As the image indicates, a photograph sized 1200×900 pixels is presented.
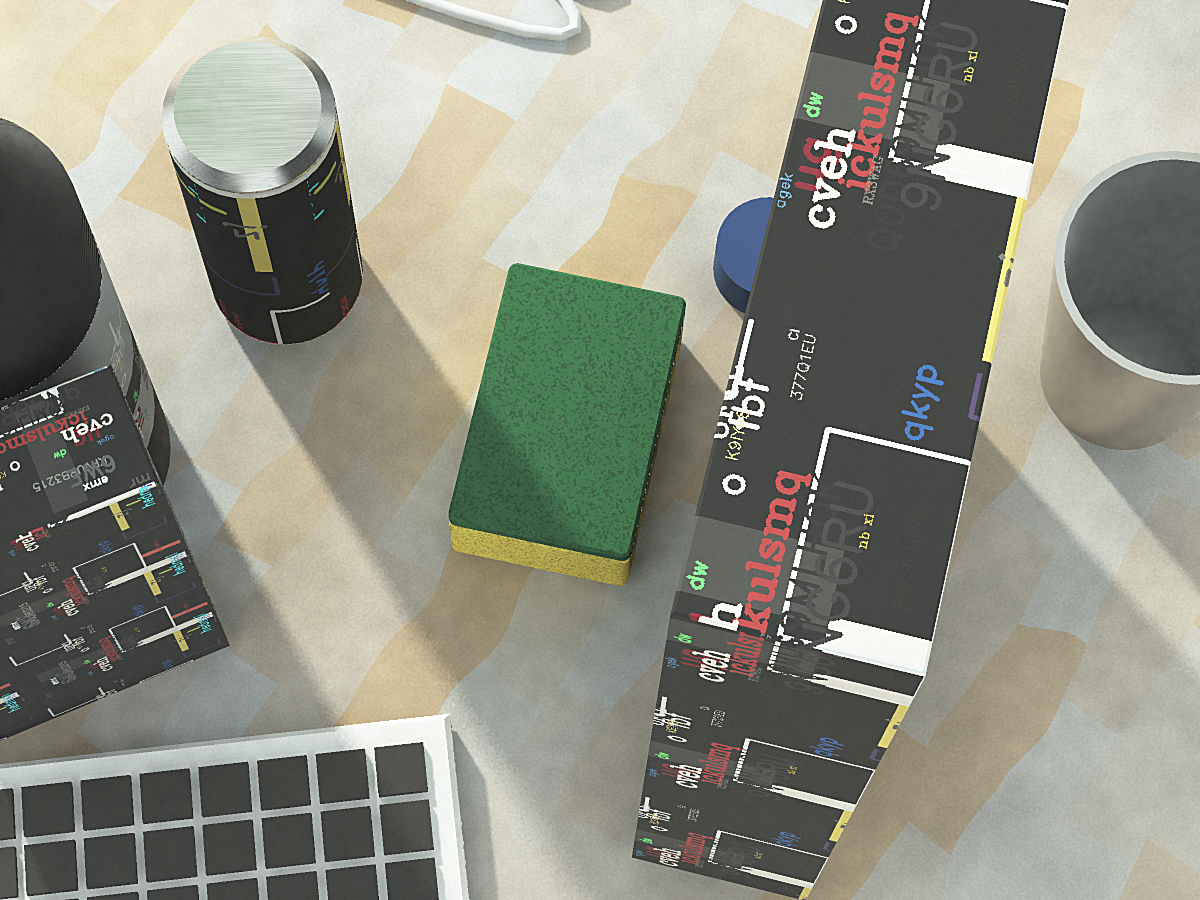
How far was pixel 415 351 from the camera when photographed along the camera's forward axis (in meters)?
0.928

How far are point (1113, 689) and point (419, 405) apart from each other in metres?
0.255

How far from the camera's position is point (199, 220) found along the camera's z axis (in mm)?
844

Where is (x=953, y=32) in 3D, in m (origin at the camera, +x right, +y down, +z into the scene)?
(0.085, -0.101, 0.643)

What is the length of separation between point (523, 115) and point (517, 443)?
14.3 centimetres

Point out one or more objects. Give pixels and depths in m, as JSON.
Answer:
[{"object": "can", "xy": [266, 187], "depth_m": 0.805}, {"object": "sponge", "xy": [567, 424], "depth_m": 0.882}]

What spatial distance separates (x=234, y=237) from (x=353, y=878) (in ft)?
0.680

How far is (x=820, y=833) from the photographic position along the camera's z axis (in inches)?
30.18

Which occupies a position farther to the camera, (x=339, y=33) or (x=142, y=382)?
(x=339, y=33)

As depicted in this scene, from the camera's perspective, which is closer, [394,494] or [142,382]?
[142,382]

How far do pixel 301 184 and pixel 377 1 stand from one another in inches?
7.12

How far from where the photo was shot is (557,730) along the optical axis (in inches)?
34.82

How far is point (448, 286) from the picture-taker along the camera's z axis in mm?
937

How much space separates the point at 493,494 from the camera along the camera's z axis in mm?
874

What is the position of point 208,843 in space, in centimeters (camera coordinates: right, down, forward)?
(-12.5, 12.6, 85.3)

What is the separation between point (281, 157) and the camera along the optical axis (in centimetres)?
80.4

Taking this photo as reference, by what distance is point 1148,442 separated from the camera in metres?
0.912
